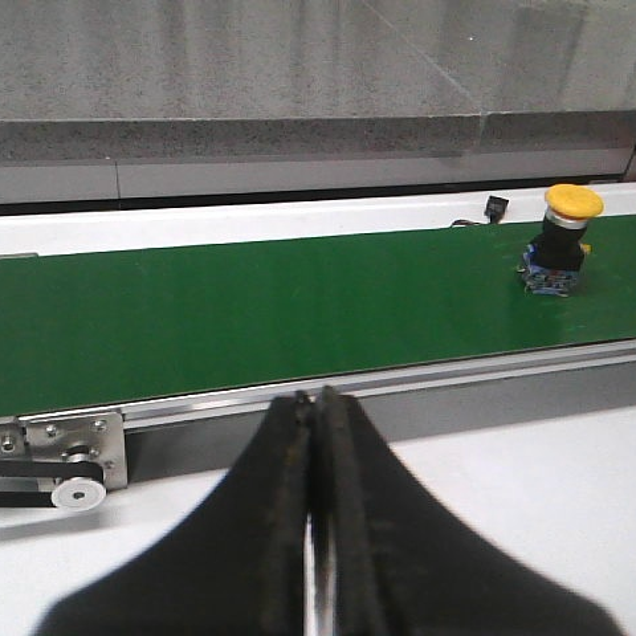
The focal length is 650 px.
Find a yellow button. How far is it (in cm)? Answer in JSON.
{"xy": [574, 202], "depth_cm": 43.5}
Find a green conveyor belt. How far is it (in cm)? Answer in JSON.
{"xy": [7, 337], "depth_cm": 39.5}
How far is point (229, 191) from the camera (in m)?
0.677
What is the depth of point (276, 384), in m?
0.384
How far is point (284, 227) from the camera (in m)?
0.650
